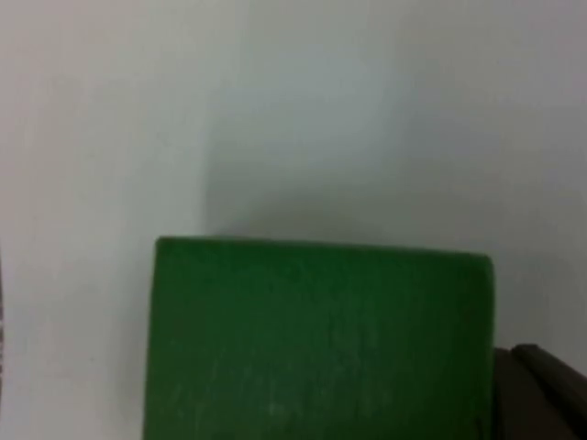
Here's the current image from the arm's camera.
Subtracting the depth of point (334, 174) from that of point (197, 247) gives -2 in.
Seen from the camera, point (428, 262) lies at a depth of 3 in.
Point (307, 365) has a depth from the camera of 3 in.
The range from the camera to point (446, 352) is 3 in.
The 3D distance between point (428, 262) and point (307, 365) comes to 1 in.
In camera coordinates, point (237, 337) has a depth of 3 in.
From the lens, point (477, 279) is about 3 in away.
